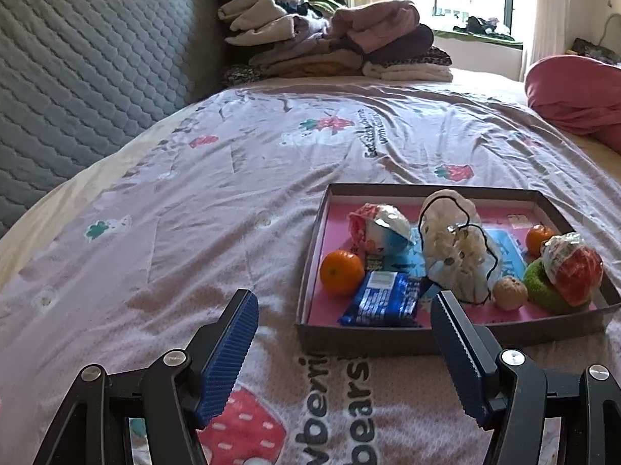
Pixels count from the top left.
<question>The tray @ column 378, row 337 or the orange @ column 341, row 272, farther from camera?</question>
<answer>The orange is deeper.</answer>
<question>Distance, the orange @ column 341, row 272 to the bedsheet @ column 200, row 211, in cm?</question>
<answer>I'd say 23 cm.</answer>
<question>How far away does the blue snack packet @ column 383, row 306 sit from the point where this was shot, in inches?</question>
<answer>It's about 9 in away.</answer>
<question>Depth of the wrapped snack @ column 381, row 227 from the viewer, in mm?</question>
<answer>About 293 mm.</answer>
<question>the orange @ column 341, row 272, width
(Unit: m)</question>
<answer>roughly 0.04 m</answer>
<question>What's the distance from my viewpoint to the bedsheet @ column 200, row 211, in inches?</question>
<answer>Close to 15 in.</answer>
